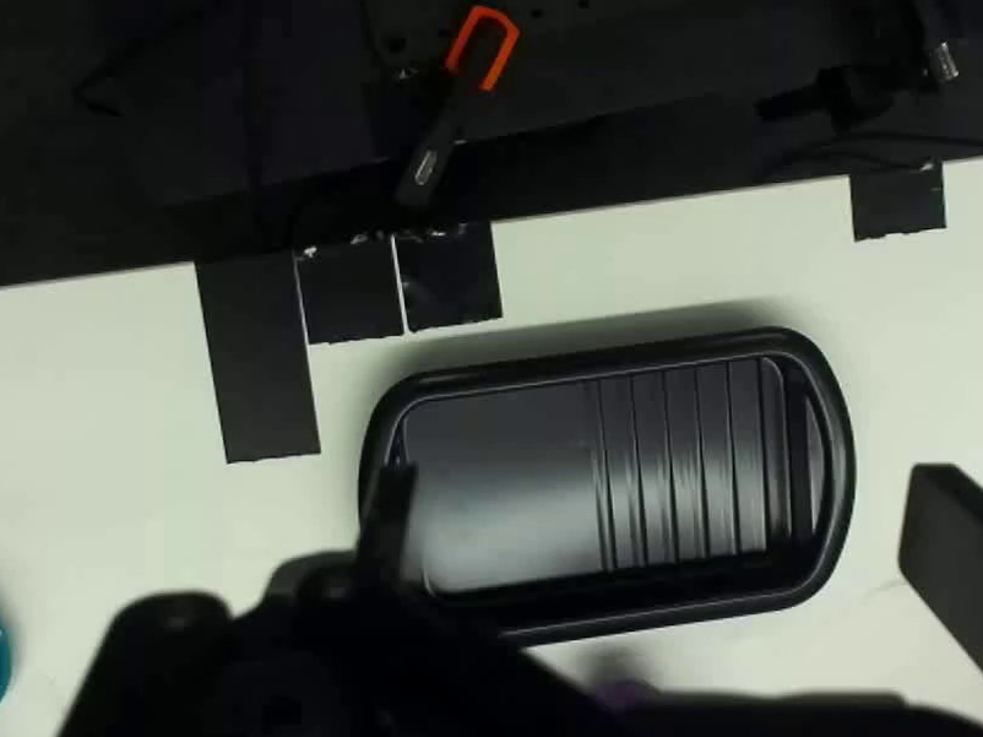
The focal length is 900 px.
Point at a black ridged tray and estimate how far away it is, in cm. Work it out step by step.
Pixel: (674, 467)
Edge pixels: (589, 351), (626, 631)
Span in the image = √((626 - 589)² + (631 - 351)²) = 282 px
Actual span ≈ 15.4 cm
Depth = focal length · actual span / span in the image = 900 · 15.4 / 282 = 49.1 cm
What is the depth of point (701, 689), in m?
0.53
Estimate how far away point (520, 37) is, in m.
0.47
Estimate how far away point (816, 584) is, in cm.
49.2
